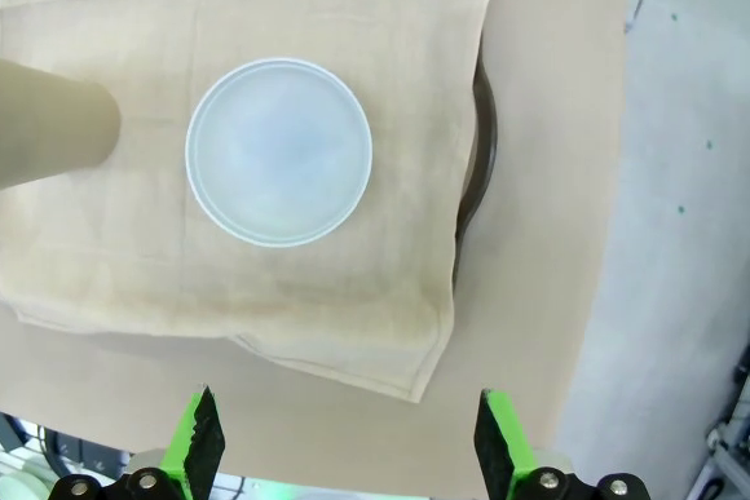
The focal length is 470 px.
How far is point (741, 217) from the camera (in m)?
1.145
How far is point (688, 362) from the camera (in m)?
1.283
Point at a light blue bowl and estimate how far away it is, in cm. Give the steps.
Position in the image: (279, 149)
Opposite edges: (279, 58), (279, 247)
Span in the image = 247 - 58 = 189 px
True span ≈ 11.6 cm
Distance from the camera = focal length * true span / span in the image = 470 * 11.6 / 189 = 28.8 cm
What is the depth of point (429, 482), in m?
0.390
